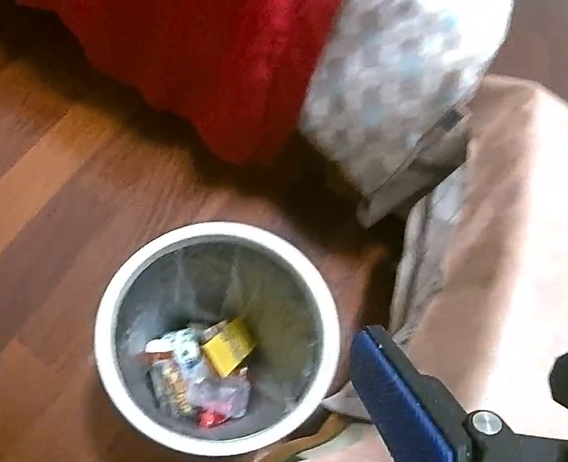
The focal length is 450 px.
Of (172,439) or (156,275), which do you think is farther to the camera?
(156,275)

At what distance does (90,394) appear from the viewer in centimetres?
61.2

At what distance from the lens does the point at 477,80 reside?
517 mm

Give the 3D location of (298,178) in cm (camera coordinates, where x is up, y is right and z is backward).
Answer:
(10.3, 3.0, -87.9)

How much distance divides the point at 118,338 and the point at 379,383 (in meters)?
0.396

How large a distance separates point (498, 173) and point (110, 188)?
0.650 metres

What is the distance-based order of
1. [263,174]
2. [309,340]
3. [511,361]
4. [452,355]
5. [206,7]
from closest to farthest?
1. [511,361]
2. [452,355]
3. [309,340]
4. [206,7]
5. [263,174]

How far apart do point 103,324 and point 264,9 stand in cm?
43.3

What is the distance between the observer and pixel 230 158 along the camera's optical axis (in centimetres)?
77.5

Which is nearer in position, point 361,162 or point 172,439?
point 172,439

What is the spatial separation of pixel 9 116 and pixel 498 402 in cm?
97.8

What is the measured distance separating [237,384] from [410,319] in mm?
252

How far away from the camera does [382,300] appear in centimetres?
80.3

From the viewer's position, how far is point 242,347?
626 millimetres

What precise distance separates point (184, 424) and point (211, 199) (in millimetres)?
427

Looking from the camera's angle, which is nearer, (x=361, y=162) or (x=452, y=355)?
(x=452, y=355)

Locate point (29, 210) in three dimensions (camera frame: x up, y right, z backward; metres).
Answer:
(0.033, -0.462, -0.717)

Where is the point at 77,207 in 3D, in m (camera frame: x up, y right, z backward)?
(0.041, -0.373, -0.744)

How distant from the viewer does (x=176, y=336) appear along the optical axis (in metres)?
0.627

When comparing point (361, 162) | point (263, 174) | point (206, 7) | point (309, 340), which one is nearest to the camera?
point (309, 340)

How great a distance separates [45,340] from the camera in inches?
24.72

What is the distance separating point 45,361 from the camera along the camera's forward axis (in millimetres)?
613

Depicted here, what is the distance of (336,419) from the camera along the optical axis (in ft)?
1.660
